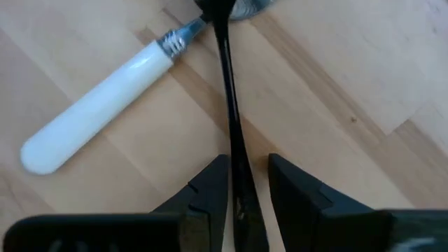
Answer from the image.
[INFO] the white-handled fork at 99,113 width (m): 0.015
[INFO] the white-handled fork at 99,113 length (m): 0.106
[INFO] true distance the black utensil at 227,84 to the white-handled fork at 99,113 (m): 0.058
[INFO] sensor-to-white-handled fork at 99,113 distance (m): 0.099
